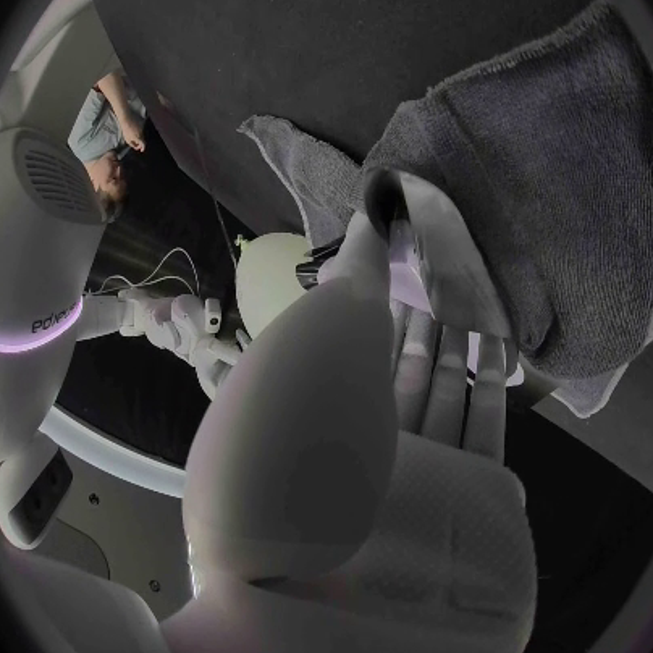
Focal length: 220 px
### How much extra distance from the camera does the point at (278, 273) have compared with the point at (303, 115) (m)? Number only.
0.178

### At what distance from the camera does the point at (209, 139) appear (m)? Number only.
0.228

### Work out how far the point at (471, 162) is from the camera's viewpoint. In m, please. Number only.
0.064

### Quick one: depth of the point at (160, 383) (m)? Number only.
1.181

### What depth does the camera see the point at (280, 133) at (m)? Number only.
0.135

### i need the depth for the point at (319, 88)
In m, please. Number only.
0.088

